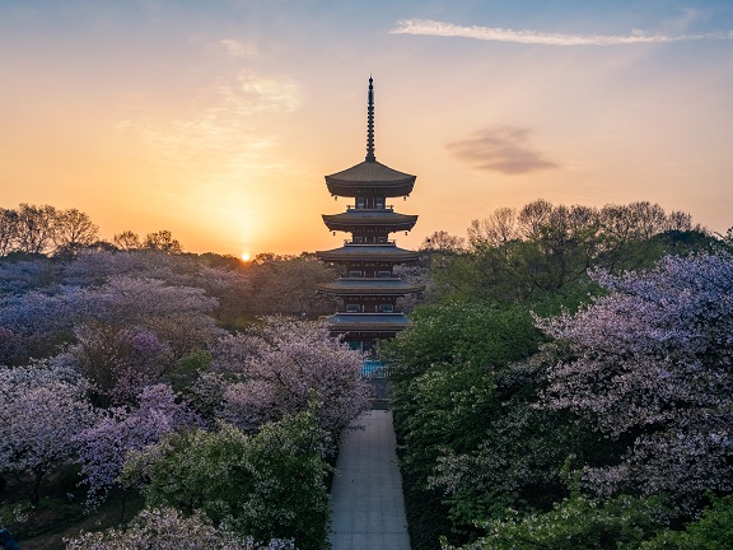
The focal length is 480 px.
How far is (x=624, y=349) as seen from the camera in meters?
11.7

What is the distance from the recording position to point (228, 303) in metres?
58.2

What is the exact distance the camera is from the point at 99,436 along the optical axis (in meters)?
16.9

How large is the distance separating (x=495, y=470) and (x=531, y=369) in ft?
10.1

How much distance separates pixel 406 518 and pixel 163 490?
346 inches

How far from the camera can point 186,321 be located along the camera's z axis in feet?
98.4

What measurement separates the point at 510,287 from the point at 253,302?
3935cm

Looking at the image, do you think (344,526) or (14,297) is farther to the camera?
(14,297)

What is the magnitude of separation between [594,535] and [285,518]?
6602 millimetres

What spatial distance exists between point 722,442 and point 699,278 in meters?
3.90

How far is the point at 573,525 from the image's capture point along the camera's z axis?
27.7ft

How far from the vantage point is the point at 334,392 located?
20.4 meters

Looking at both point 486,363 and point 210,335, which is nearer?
point 486,363

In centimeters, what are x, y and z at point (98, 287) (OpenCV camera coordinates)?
(-2210, 100, 3947)

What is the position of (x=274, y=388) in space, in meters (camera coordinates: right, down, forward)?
(-3.77, 4.66, 19.54)

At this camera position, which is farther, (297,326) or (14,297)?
(14,297)

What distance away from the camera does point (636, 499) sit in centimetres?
998

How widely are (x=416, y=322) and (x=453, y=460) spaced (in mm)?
9732

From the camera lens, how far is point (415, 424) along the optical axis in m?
17.2

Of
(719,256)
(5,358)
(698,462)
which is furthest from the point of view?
(5,358)

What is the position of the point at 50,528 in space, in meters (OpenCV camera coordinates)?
(-10.82, 8.69, 16.37)

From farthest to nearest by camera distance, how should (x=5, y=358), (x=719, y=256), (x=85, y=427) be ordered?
(x=5, y=358)
(x=85, y=427)
(x=719, y=256)

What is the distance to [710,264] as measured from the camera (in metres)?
11.6
